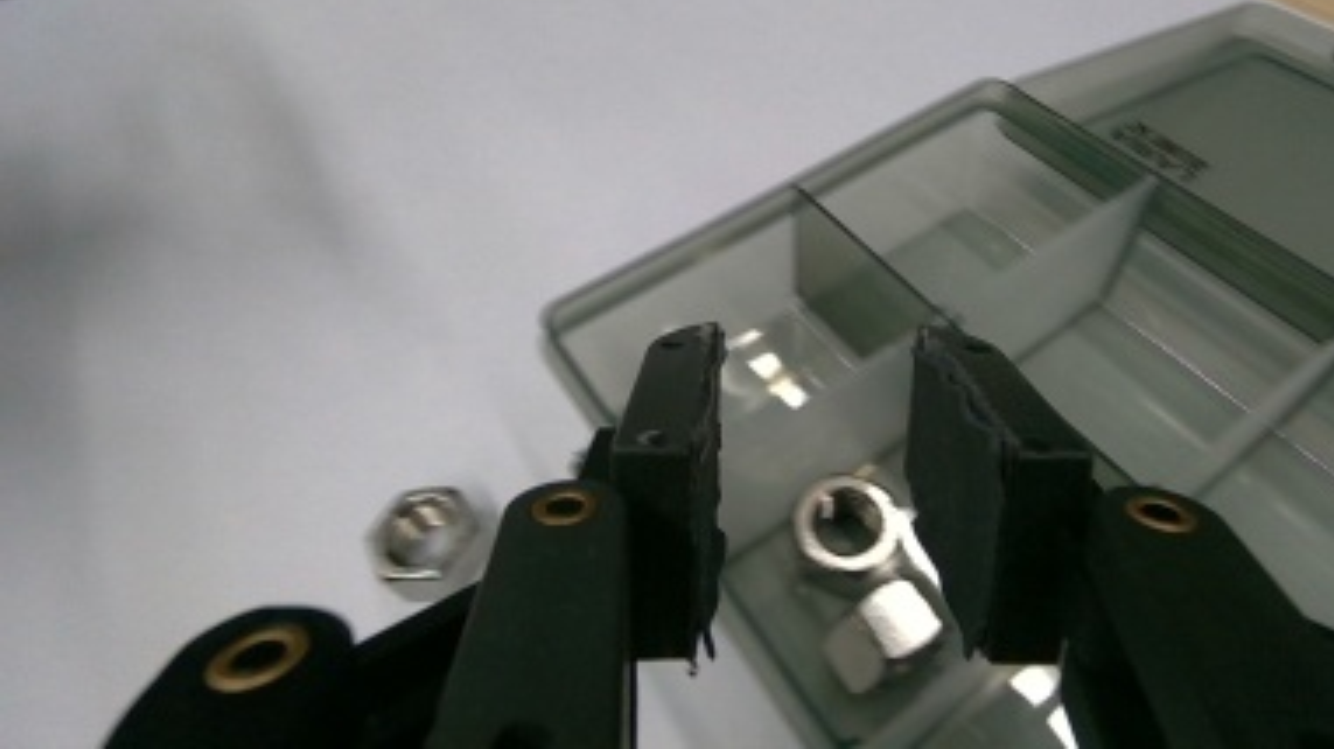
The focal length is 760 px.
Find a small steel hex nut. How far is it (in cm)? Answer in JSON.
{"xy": [425, 530], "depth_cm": 16.4}
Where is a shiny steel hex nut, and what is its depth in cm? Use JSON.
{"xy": [884, 635], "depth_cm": 13.5}
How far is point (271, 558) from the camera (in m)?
0.171
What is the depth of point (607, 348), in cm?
16.1
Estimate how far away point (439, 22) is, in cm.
30.6
